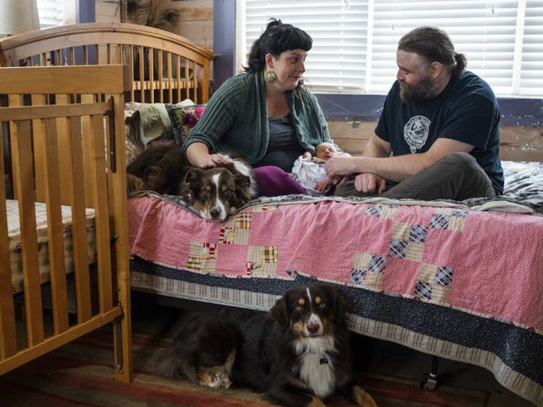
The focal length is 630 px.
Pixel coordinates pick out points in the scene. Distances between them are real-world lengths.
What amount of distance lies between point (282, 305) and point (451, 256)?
526mm

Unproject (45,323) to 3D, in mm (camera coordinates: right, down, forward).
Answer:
(-935, 499, 2570)

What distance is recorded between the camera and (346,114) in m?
3.88

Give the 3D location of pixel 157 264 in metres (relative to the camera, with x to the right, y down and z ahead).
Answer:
(-0.42, 0.22, 2.31)

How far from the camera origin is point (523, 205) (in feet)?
6.43

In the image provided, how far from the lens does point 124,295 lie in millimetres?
2048

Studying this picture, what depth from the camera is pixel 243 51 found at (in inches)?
162

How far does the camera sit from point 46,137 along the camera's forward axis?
5.66 feet

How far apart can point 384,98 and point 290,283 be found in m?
1.99

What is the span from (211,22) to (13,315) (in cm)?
287

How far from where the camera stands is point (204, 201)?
2.24 meters

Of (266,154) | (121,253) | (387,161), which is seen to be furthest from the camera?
(266,154)

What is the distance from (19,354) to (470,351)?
1.29m

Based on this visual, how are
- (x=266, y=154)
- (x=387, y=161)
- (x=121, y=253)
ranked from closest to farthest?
1. (x=121, y=253)
2. (x=387, y=161)
3. (x=266, y=154)

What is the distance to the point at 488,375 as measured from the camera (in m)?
2.16

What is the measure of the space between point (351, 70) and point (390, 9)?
413 mm

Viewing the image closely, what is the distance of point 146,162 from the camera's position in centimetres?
261

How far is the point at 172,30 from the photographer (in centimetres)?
420

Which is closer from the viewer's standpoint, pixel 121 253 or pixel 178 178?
pixel 121 253

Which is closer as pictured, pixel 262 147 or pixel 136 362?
pixel 136 362

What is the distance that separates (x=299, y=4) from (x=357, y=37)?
42 cm

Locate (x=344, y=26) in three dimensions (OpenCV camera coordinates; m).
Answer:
(0.44, -1.07, 3.88)

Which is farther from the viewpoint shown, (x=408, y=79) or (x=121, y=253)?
(x=408, y=79)
